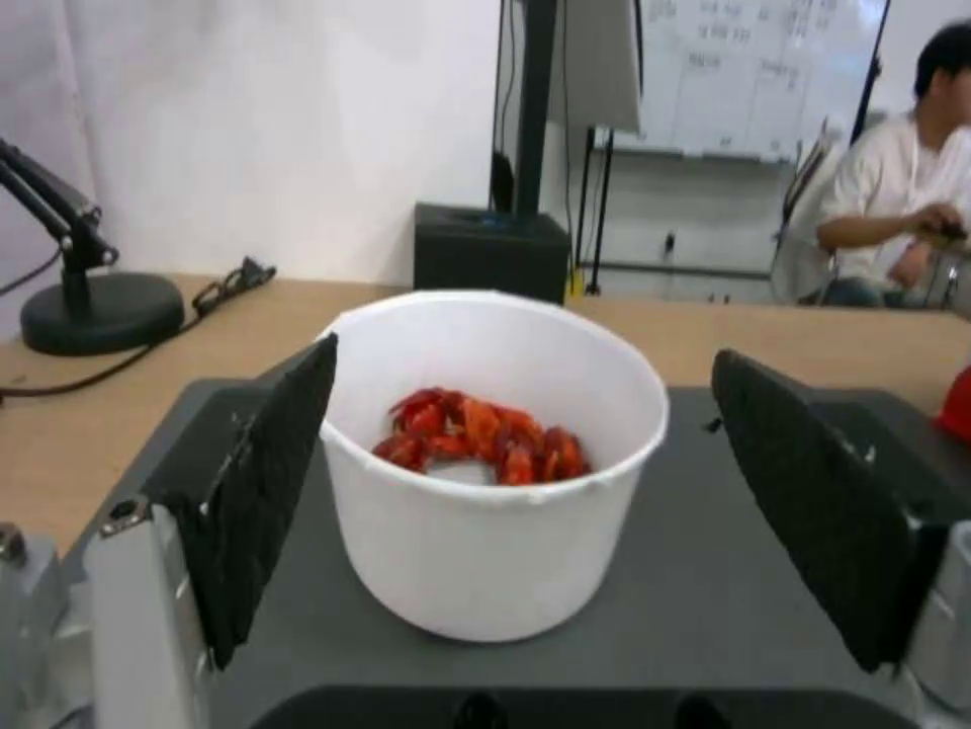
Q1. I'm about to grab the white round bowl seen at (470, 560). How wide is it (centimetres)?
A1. Probably around 17.1cm.

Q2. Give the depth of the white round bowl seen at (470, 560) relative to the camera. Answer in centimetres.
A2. 25.9cm or so.

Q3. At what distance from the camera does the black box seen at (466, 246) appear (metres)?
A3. Close to 0.623m.

